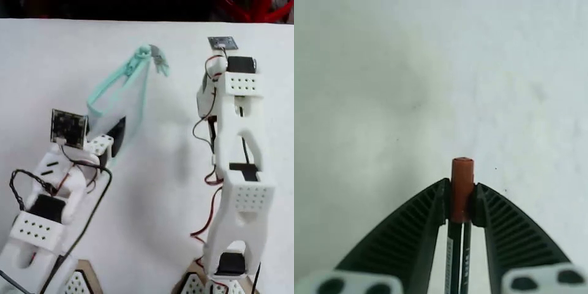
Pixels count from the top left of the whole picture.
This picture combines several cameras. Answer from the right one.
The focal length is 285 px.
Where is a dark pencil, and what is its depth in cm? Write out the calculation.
Pixel: (461, 180)
Opposite edges: (447, 230), (470, 231)
Size in pixels = √((470 − 447)² + (231 − 230)²) = 23 px
True size ≈ 1.1 cm
Depth = focal length × true size / size in pixels = 285 × 1.1 / 23 = 13.6 cm
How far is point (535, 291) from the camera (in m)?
0.07
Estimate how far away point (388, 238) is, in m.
0.10
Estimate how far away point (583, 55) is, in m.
0.16
